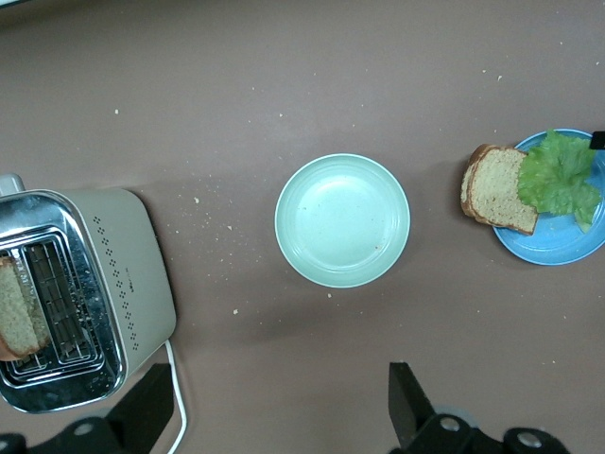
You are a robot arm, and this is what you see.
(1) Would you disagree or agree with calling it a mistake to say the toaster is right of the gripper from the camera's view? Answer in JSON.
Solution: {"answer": "agree"}
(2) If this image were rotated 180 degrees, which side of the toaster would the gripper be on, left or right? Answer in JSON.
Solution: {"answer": "left"}
